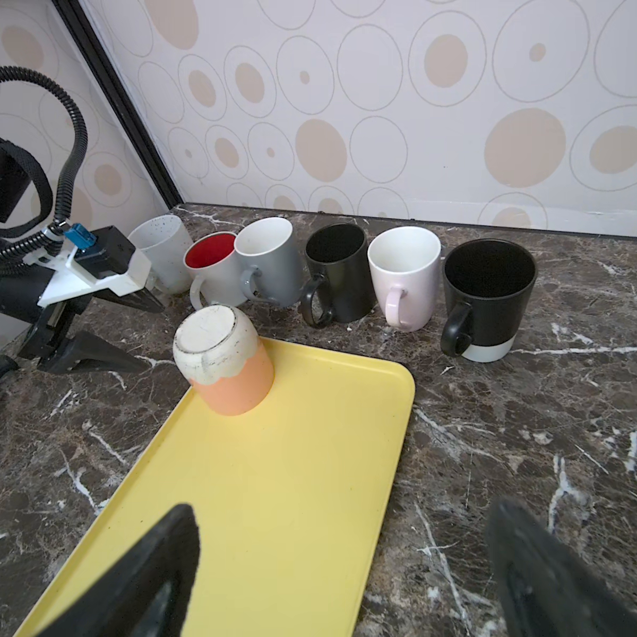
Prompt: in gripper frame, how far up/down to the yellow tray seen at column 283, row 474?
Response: Down: 20.6 cm.

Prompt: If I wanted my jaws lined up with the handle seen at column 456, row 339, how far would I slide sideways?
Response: Right: 10.9 cm.

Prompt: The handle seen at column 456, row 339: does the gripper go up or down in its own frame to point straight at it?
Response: Down.

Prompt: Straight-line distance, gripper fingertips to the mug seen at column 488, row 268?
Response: 35.5 cm.

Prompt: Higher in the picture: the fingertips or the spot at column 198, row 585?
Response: The fingertips.

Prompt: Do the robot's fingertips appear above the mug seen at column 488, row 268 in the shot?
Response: No.

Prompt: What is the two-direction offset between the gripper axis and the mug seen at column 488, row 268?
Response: Right: 16.4 cm, then down: 4.8 cm.

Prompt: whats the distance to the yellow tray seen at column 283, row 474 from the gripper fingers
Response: 28.7 cm.

